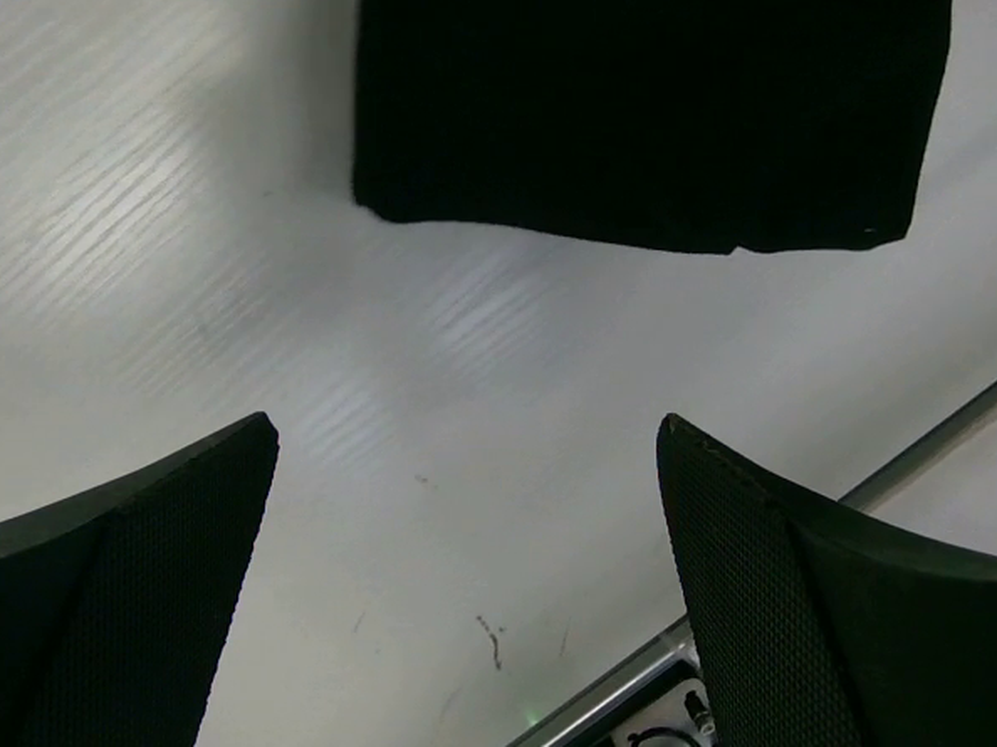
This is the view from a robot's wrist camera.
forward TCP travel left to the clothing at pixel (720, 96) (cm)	12.8
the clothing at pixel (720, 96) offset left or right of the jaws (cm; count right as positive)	8.4
